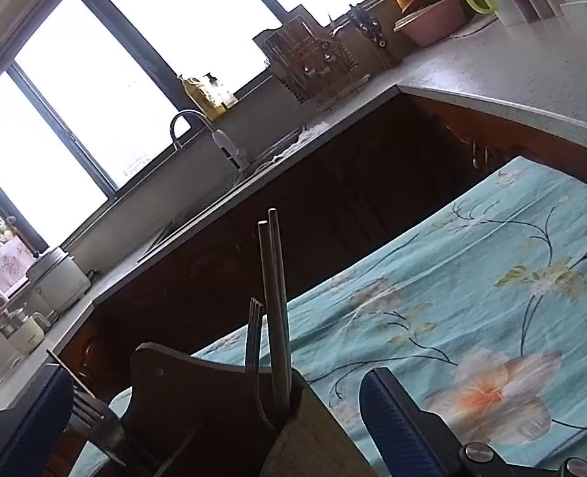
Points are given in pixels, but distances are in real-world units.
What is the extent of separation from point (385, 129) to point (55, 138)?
1.808 m

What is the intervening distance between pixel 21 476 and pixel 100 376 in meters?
1.494

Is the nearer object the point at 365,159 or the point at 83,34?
the point at 365,159

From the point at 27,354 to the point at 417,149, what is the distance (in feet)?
5.810

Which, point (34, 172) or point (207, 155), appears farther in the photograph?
point (34, 172)

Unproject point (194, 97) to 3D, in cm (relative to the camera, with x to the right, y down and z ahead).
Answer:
(-42.7, -64.5, 170.6)

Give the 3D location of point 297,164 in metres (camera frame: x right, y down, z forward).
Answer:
(0.016, -0.232, 1.257)

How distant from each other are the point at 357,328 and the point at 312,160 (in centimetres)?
90.8

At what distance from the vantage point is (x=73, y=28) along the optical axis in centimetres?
172.2

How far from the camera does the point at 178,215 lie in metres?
1.908

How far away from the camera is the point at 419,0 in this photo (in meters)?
1.362

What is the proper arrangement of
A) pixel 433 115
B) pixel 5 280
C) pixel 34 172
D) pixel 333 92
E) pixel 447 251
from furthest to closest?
pixel 34 172 → pixel 5 280 → pixel 333 92 → pixel 433 115 → pixel 447 251

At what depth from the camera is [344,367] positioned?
0.373 meters

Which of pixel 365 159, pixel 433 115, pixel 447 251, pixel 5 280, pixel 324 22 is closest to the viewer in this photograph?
pixel 447 251

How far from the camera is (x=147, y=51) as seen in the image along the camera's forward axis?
1.784 meters

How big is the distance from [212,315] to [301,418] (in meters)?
1.383

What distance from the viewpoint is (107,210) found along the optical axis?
1980 millimetres

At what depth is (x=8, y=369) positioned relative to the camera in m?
1.411

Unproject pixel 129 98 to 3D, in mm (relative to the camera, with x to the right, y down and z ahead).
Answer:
(-826, -749, 1894)

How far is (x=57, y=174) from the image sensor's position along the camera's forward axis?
6.686ft

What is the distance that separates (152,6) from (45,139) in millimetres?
990

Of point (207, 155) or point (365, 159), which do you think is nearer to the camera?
point (365, 159)

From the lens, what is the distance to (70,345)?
1274 mm
